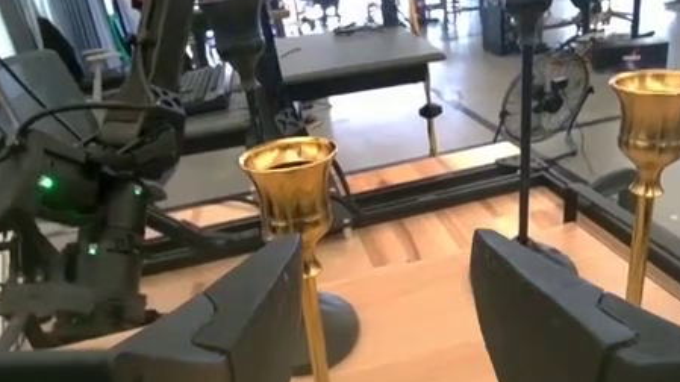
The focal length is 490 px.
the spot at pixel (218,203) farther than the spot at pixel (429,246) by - 0.20 m
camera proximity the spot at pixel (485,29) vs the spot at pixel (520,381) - the spot at pixel (520,381)
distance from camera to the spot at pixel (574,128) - 2.96 m
